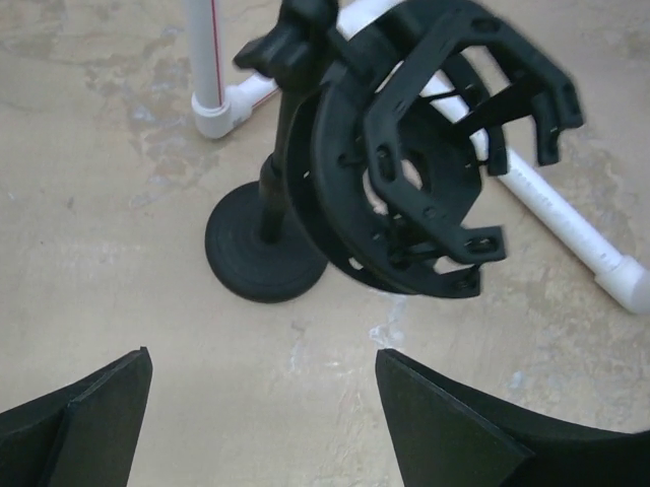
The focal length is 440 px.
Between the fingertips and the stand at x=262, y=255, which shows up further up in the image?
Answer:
The stand at x=262, y=255
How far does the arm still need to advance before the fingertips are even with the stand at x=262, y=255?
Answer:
About 0.19 m
